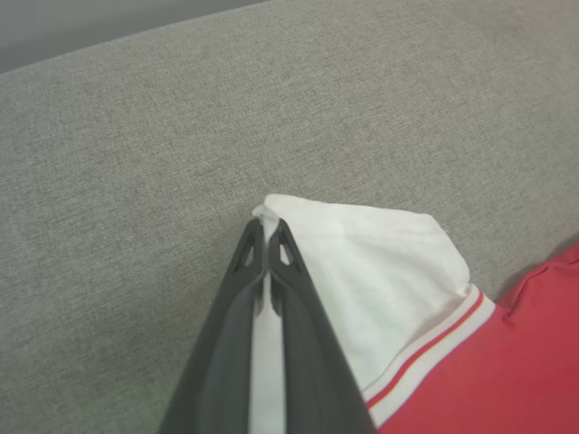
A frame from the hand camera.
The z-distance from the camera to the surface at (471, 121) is 7.6 in.
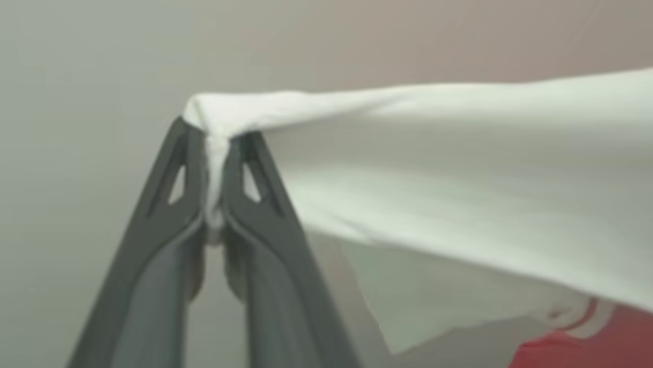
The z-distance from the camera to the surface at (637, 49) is 13.4 in.
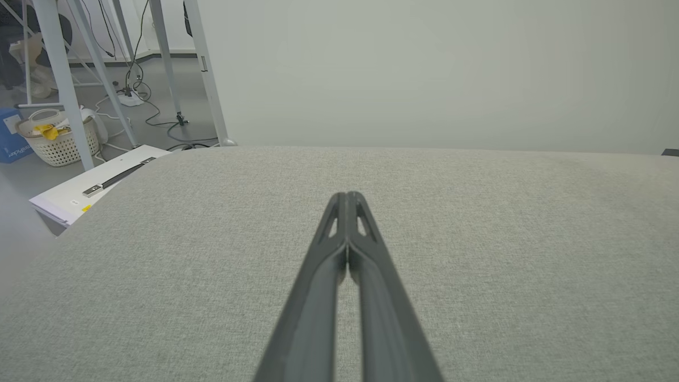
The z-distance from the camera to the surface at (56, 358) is 7.2 in.
